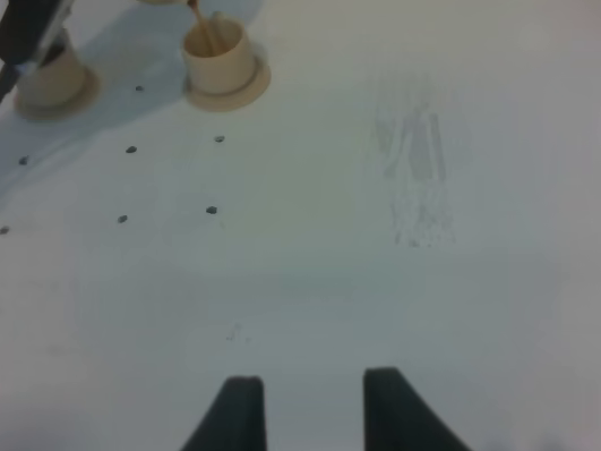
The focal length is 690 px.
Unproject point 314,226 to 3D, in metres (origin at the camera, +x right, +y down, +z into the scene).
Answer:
(0.009, 0.000, 0.458)

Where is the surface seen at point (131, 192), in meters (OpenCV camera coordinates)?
(-0.124, -0.025, 0.504)

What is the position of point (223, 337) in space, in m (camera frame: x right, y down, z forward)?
(-0.046, 0.067, 0.413)

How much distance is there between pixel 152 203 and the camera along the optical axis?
493 mm

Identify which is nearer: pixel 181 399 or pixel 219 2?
pixel 181 399

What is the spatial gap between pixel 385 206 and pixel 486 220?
64 mm

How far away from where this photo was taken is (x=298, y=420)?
0.372 m

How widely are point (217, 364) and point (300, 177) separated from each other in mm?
152

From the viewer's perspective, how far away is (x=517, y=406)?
0.360 meters

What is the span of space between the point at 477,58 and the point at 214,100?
0.677 ft

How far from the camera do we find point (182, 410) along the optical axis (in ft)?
1.267

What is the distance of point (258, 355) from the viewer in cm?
40.2

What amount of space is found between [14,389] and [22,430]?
29 millimetres

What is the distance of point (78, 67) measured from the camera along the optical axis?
1.886 feet

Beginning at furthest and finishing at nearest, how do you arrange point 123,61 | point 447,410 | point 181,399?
point 123,61
point 181,399
point 447,410

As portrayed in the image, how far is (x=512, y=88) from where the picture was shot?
1.679 ft

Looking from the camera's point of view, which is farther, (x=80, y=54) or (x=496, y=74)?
(x=80, y=54)

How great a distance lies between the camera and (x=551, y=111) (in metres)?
0.491

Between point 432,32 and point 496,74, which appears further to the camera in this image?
point 432,32

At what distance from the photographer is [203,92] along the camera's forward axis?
0.550 metres

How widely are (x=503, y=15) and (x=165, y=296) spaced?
35.4 centimetres

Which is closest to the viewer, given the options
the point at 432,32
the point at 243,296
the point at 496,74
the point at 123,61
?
the point at 243,296

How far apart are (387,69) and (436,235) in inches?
6.70
